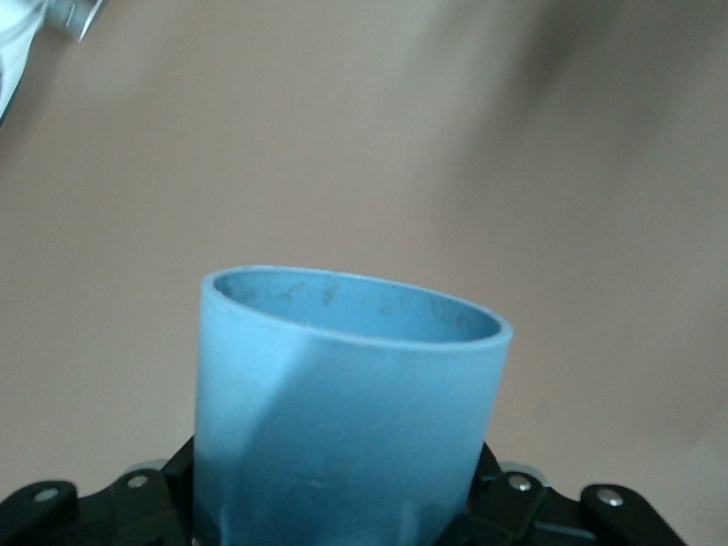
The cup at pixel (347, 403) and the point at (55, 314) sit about 54 cm from each other.
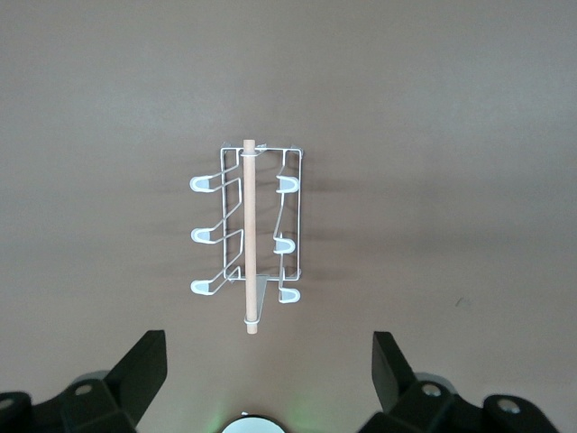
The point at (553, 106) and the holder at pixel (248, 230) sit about 53 cm from each other.
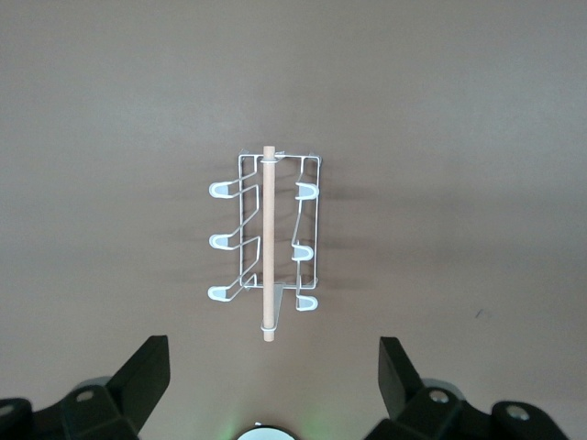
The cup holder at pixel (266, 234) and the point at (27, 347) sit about 58 cm from each other.
